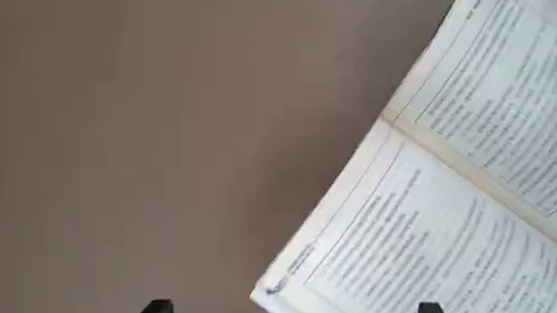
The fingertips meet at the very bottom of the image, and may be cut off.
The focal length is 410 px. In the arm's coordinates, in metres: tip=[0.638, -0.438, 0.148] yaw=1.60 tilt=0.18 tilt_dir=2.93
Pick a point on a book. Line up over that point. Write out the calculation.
Book: at (489, 223)
Spot straight below the gripper: (302, 259)
Error right in the picture ≈ 0.128 m
Error up in the picture ≈ 0.023 m
Picture right, in the arm's axes = (cos(yaw), sin(yaw)) = (cos(1.60), sin(1.60)) = (-0.029, 1.000)
Picture up, in the arm's axes = (-sin(yaw), cos(yaw)) = (-1.000, -0.029)
Move = error right × picture right + error up × picture up = 0.128 × (-0.029, 1.000) + 0.023 × (-1.000, -0.029) = (-0.027, 0.127) m
Goal = tip + move = (0.638, -0.438) + (-0.027, 0.127) = (0.611, -0.311) m
Length of the move = √((-0.027)² + 0.127²) = 0.130 m
Already lined up (within 0.02 m)? 0.130 ≥ 0.02, so no
